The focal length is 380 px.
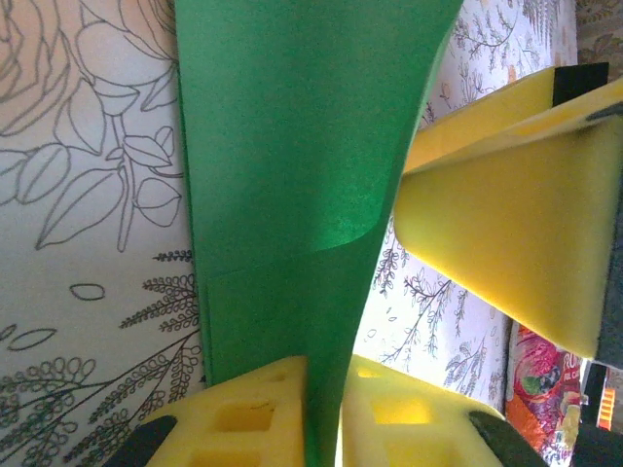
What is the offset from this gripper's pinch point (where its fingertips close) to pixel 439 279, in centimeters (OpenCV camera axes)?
(5.5, -1.4, 7.8)

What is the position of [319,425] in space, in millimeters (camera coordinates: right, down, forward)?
(1, 43, 84)

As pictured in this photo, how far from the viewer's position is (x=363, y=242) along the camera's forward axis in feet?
0.32

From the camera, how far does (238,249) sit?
0.09 meters

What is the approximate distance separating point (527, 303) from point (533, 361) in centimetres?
21.5

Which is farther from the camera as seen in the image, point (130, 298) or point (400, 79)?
point (400, 79)

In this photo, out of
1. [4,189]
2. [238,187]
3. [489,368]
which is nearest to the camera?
[4,189]

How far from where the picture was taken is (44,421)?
6.1 centimetres

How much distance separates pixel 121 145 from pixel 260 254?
3.7 cm

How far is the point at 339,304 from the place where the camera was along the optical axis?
0.311ft

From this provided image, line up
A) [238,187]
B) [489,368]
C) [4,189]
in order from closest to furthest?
[4,189]
[238,187]
[489,368]

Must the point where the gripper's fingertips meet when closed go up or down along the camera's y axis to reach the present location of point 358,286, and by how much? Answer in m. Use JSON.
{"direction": "up", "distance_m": 0.021}

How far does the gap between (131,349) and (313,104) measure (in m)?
0.07

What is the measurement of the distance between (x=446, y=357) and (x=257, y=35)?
0.16m

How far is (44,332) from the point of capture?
6.1 centimetres

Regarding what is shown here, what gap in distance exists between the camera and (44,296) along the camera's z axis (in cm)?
6.1

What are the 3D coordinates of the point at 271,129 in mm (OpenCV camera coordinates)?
(-10, -24, 87)

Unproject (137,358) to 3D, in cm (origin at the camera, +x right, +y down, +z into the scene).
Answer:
(-3.4, 2.4, 7.2)

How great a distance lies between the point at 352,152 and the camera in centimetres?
9.3

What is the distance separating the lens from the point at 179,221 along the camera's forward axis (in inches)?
3.07

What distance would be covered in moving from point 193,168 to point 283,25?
0.04 meters

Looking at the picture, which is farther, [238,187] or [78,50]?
[238,187]

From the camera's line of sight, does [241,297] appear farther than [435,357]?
No

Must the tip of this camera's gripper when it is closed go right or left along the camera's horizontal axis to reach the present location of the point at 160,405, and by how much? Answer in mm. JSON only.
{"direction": "left", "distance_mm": 33}

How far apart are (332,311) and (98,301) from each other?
5.2cm

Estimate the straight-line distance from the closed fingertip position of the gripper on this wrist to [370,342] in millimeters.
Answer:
40

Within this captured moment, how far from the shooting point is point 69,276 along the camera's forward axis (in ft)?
0.21
